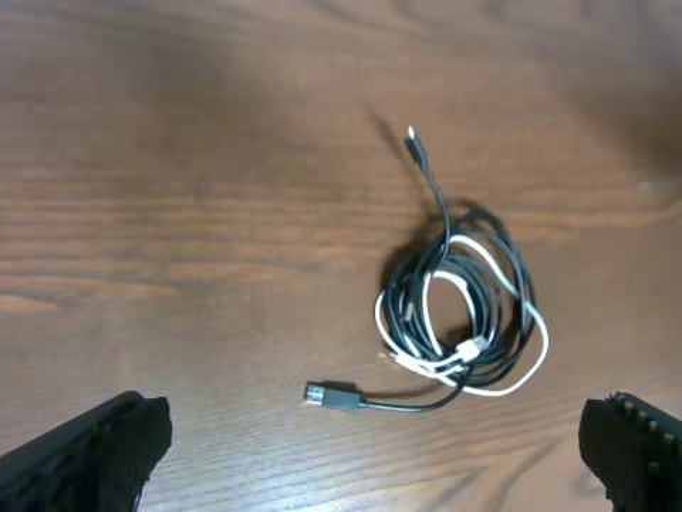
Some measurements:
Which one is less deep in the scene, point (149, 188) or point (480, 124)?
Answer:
point (149, 188)
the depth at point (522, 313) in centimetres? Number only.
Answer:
38.9
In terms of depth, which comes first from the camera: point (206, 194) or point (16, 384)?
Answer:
point (16, 384)
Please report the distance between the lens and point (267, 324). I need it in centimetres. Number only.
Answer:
34.6
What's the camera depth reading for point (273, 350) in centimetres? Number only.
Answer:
34.4
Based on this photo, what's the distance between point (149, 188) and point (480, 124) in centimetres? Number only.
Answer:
29.7
